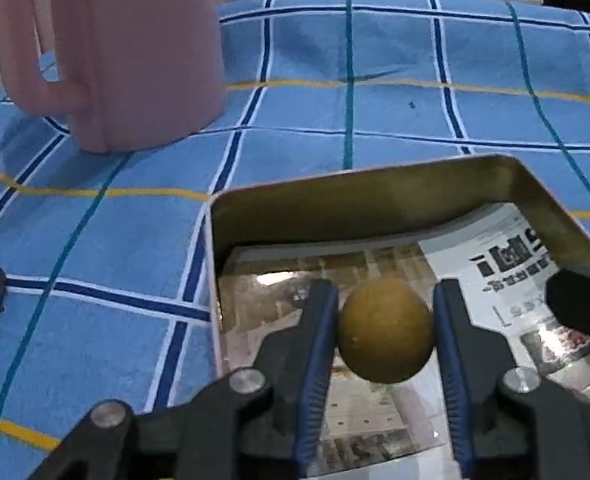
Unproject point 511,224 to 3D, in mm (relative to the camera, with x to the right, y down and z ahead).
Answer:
(107, -6, 212)

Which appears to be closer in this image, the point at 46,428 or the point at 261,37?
the point at 46,428

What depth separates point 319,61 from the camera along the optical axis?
1.230 feet

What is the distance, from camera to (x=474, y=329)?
94 millimetres

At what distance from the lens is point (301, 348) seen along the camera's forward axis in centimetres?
9.6

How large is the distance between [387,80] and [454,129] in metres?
0.08

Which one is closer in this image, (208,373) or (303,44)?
(208,373)

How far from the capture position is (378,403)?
6.55 inches

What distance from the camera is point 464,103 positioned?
332mm

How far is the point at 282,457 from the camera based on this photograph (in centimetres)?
7.2

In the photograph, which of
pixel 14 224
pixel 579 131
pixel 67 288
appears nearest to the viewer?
pixel 67 288

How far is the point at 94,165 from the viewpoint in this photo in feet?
0.99

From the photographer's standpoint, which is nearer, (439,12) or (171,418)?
(171,418)

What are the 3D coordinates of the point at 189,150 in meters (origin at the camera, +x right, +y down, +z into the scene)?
(-0.073, -0.059, 0.308)

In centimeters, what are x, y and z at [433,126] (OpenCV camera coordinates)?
(9.8, -8.1, 31.3)

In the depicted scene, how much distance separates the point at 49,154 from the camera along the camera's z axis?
0.31 m

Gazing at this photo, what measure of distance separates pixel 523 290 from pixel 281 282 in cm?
11.2

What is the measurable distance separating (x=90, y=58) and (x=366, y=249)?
0.702ft

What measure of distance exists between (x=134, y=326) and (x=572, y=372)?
0.19m

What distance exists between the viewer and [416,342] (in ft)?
0.36

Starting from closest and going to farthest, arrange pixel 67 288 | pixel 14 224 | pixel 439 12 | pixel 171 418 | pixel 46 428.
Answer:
pixel 171 418, pixel 46 428, pixel 67 288, pixel 14 224, pixel 439 12

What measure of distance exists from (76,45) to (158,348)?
20.2cm

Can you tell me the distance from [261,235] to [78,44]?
18.1 cm
